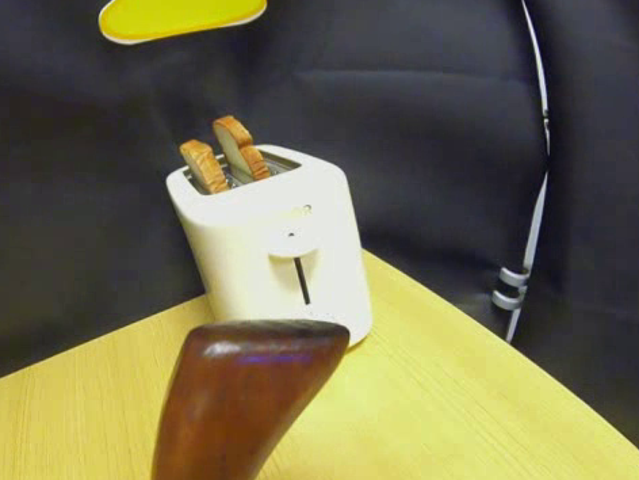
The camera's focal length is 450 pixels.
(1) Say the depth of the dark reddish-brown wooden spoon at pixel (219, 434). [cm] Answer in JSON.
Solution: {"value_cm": 7.2}
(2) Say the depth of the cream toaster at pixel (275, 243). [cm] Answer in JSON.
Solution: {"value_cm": 29.2}
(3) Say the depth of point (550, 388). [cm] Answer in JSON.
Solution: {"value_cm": 28.9}
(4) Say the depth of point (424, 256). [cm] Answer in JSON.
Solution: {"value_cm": 57.8}
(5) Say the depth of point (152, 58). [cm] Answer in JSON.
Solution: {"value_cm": 35.3}
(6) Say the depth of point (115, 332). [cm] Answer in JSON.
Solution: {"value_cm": 44.7}
